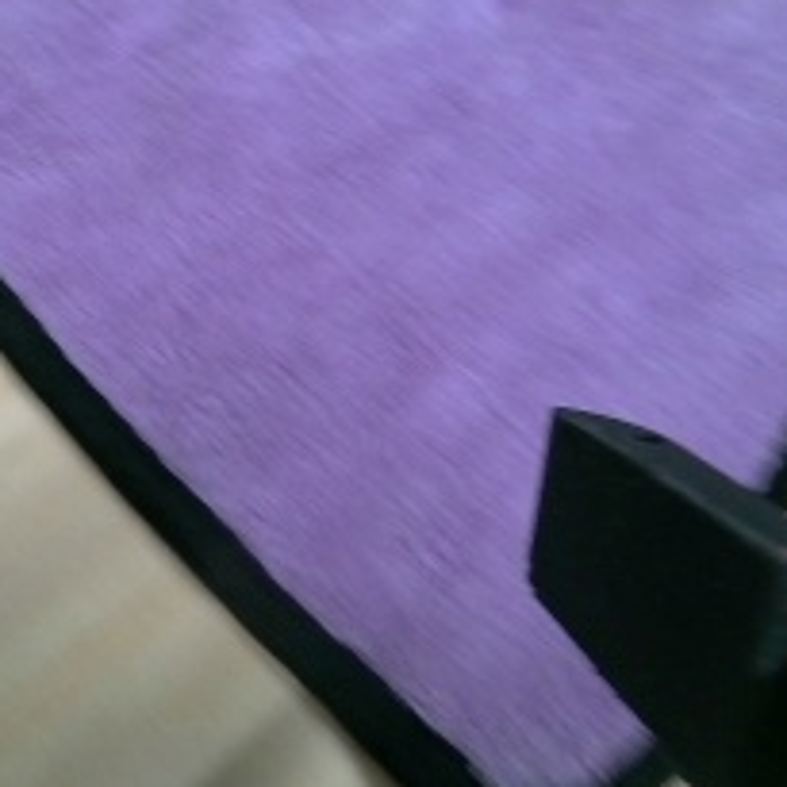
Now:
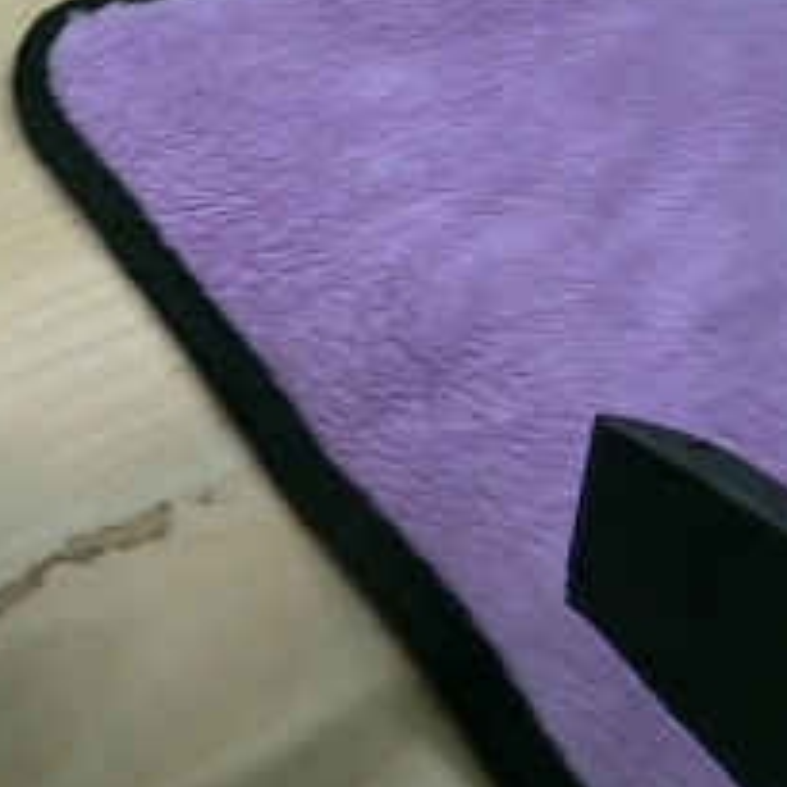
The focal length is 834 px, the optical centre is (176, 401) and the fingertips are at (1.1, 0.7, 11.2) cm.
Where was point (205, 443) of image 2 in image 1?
out of view
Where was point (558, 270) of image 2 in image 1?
[47, 23]
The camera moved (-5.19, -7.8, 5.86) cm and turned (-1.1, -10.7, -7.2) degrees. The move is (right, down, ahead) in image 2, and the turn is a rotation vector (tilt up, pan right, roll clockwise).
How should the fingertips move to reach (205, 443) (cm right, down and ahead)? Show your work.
In image 1: out of view, so can't triangulate
Depth by eye ≈ 13.3 cm
Right of the camera = (x − centre x) × depth ÷ focal length = (205 − 176) × 13.3 ÷ 834 = 0.5 cm
Down from the camera = (y − centre y) × depth ÷ focal length = (443 − 401) × 13.3 ÷ 834 = 0.7 cm
From the fingertips = (right, down, depth) − fingertips = (0.5, 0.7, 13.3) − (1.1, 0.7, 11.2) = (-0.6, 0.0, 2.1) cm
Would the fingertips close on that exact spot? no
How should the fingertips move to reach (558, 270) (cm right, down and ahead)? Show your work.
In image 1: (47, 23)
Lens distortion: small
Corrected for the turn = (47, 23) rotated by (1.1, 10.7, 7.2) degrees = (252, 2)
Disparity in x = 252 − 558 = -306 px
Pixels from centre = 252 − 176 = 76 px
Depth = (focal length × move right − pixels from centre × move ahead) ÷ disparity = (834 × (-5.19) − 76 × 5.86) ÷ (-306) = (-4328.46 − 445.36) ÷ (-306) = -4773.82 ÷ (-306) = 15.6 cm
Right of the camera = (x − centre x) × depth ÷ focal length = (558 − 176) × 15.6 ÷ 834 = 7.1 cm
Down from the camera = (y − centre y) × depth ÷ focal length = (270 − 401) × 15.6 ÷ 834 = -2.5 cm
From the fingertips = (right, down, depth) − fingertips = (7.1, -2.5, 15.6) − (1.1, 0.7, 11.2) = (6.0, -3.2, 4.4) cm
Would the fingertips close on that exact spot? no
